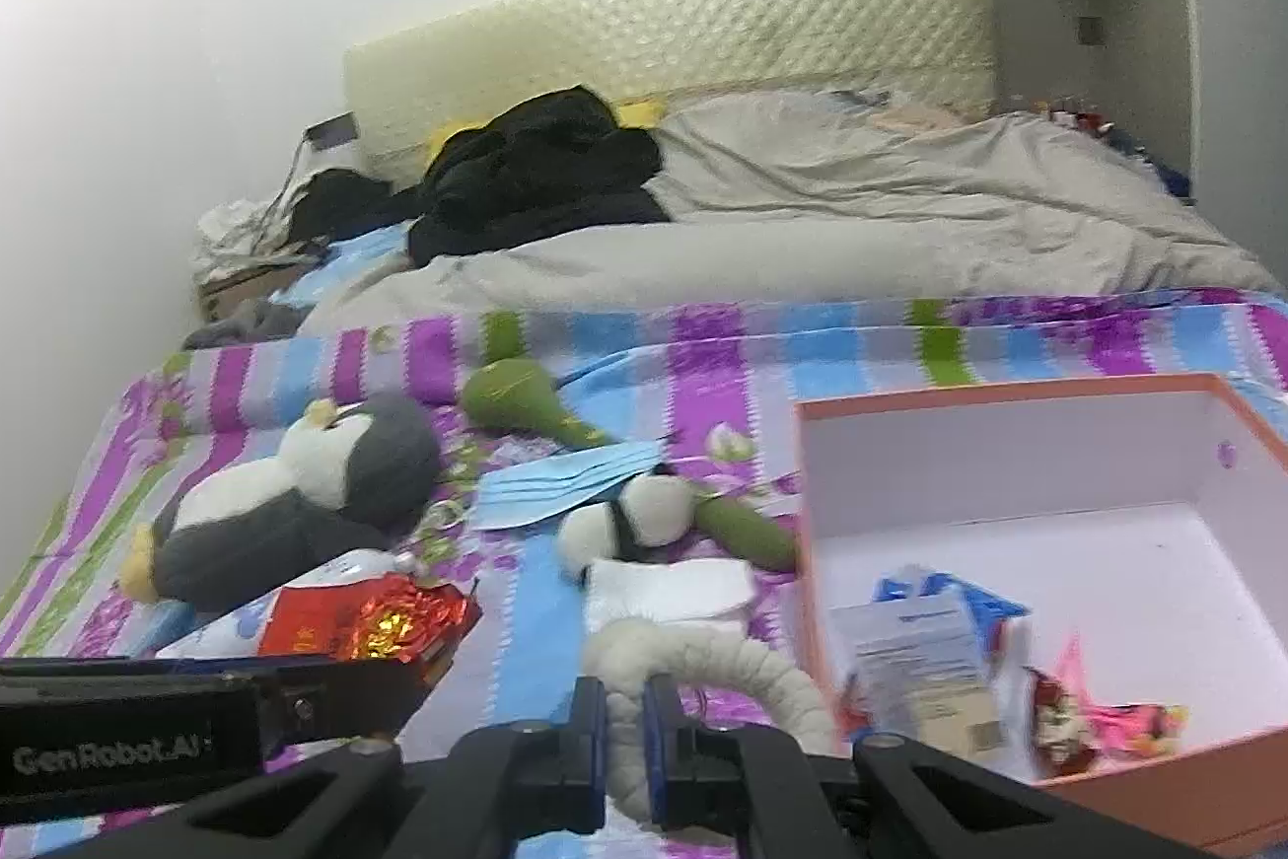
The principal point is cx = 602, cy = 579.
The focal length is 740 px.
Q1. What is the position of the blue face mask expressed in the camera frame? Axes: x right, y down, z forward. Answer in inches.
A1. -2.9, -1.0, 25.1

